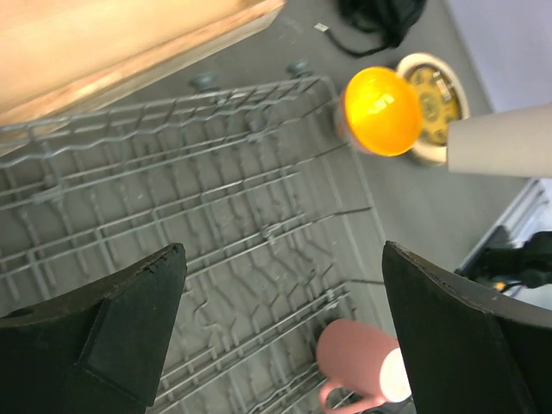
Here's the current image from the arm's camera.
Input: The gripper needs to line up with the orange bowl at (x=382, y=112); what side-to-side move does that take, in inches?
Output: right by 5.8
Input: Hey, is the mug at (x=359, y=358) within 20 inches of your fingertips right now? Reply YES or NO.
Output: YES
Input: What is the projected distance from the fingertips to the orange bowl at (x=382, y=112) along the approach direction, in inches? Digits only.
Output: 13.8
